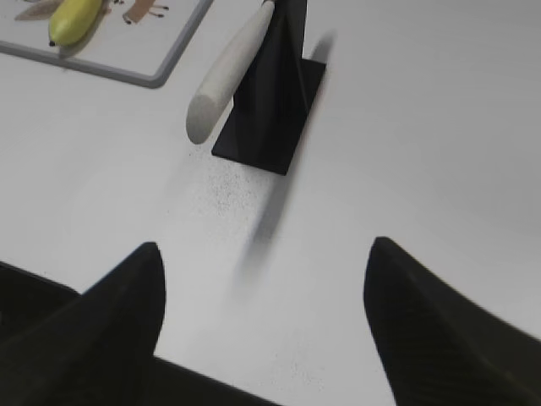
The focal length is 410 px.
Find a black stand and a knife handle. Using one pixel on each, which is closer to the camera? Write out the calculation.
Black stand: pixel (275, 95), depth ≈ 38.2 cm
Knife handle: pixel (221, 84), depth ≈ 25.5 cm
Comparison: 25.5 < 38.2
Closer to the camera: knife handle
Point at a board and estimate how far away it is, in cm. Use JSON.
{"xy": [139, 52], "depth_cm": 47.7}
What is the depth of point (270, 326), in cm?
32.4
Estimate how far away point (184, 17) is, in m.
0.509
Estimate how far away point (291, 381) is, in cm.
30.4
